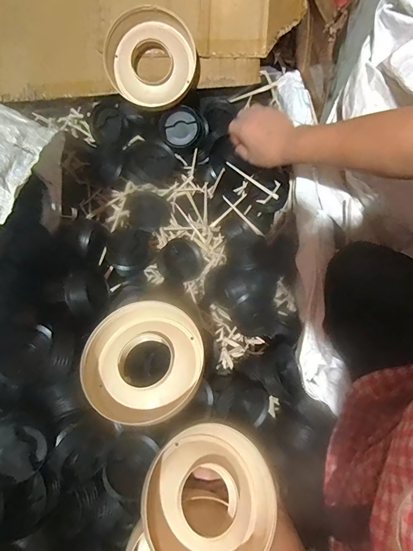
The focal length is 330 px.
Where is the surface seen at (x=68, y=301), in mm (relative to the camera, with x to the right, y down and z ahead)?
(-194, 37, 472)

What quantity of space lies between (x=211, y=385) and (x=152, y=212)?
1.116 feet

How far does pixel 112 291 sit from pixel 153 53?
43.9 centimetres

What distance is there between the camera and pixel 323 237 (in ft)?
1.711

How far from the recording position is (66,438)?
0.425 metres

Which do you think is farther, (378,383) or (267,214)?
(267,214)

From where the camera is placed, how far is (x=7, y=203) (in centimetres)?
37.2

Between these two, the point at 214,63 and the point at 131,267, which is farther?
the point at 214,63

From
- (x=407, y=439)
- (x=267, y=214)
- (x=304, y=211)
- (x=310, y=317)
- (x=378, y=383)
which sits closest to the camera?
(x=407, y=439)

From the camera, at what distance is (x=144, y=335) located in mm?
467

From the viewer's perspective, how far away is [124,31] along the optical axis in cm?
57.9

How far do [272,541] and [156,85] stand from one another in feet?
2.336

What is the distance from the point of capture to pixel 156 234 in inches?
24.60

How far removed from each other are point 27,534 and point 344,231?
594 mm

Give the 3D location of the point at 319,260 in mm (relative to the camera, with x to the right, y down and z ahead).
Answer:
(171, -23, 504)

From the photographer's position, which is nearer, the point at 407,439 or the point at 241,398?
the point at 407,439

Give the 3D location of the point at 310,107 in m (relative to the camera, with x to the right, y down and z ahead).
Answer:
(0.182, -0.293, 0.582)

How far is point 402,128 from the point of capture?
1.068ft

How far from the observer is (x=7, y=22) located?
0.601 m

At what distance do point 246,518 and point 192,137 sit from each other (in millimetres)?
614

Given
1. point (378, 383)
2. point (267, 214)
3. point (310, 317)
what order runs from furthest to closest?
1. point (267, 214)
2. point (310, 317)
3. point (378, 383)

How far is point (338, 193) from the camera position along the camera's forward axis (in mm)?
521

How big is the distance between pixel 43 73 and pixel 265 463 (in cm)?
75.5
